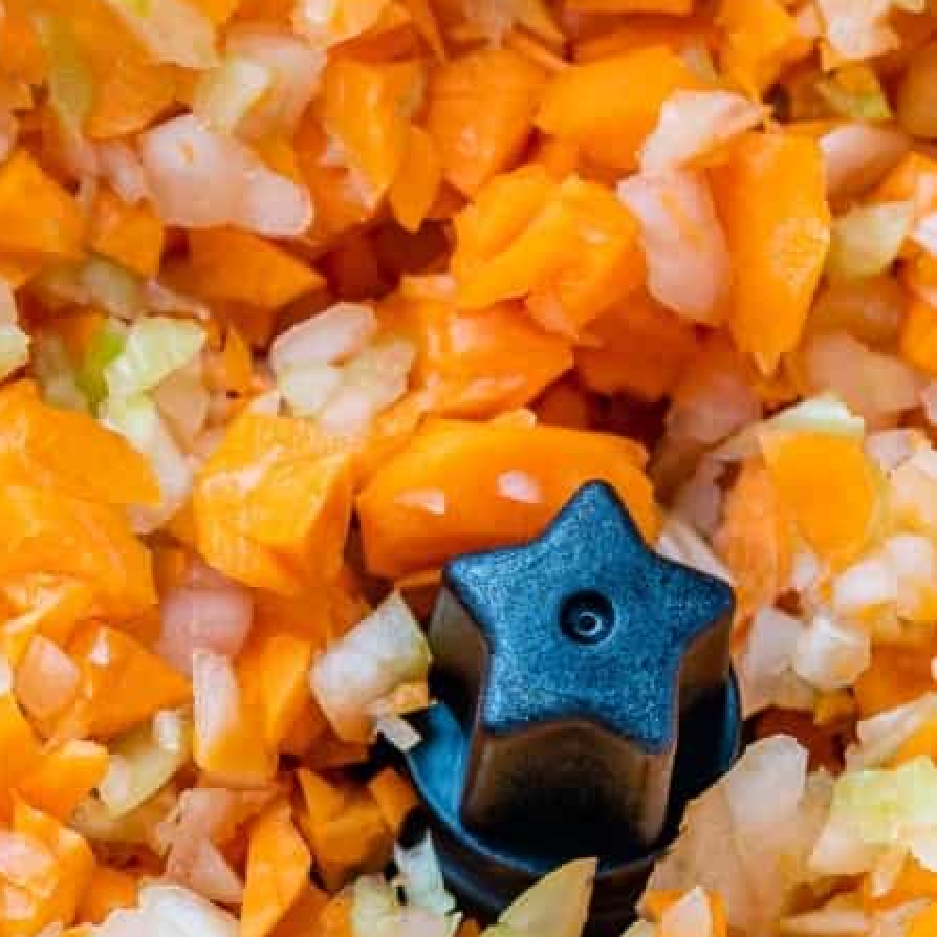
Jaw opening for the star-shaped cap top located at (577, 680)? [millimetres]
21 millimetres.
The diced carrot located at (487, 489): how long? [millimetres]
23 millimetres.
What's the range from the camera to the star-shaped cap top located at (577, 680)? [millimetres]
296 millimetres.
